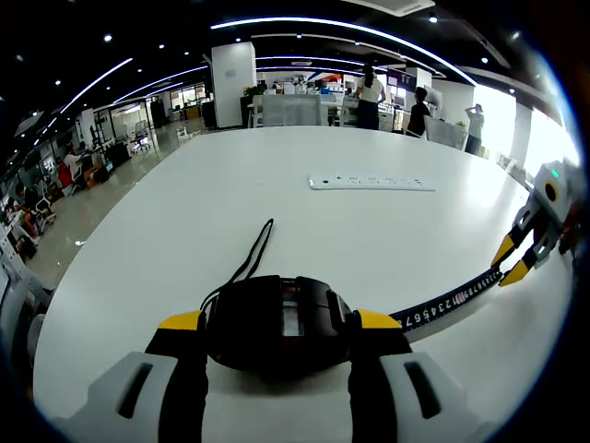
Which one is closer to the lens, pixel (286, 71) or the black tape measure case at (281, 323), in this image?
I'd say the black tape measure case at (281, 323).

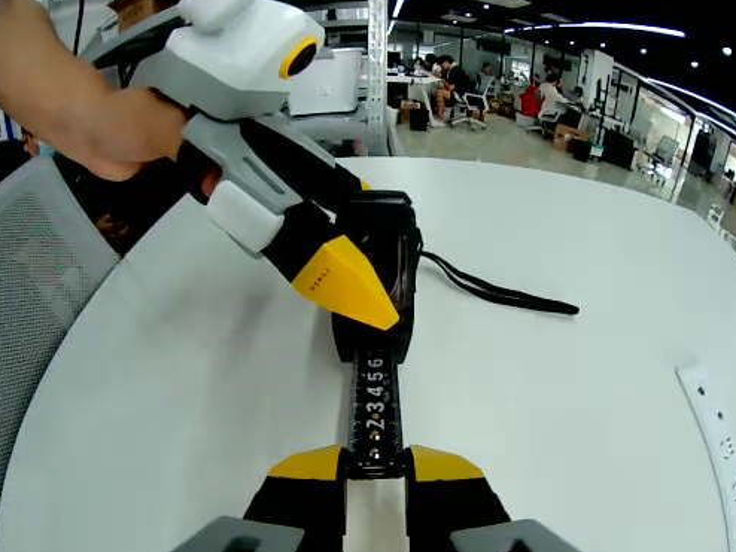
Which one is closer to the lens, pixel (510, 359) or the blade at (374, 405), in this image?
I'd say the blade at (374, 405).

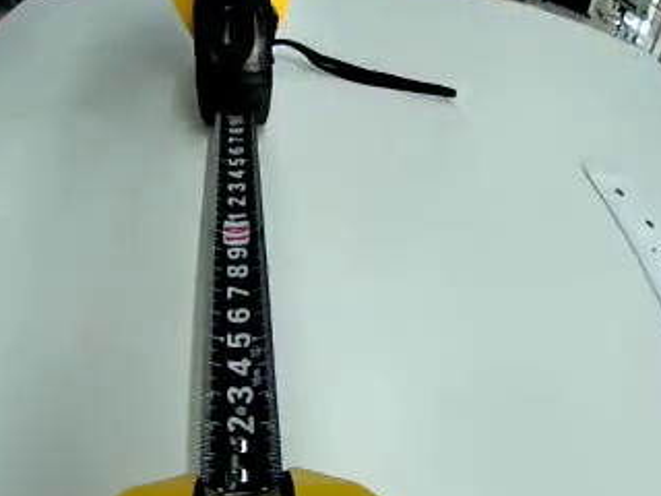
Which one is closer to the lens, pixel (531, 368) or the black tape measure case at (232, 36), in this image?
I'd say pixel (531, 368).

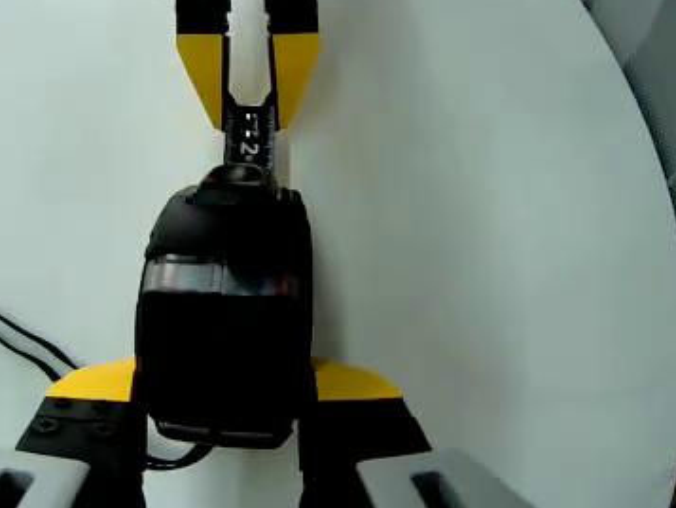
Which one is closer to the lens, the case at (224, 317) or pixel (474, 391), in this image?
I'd say the case at (224, 317).

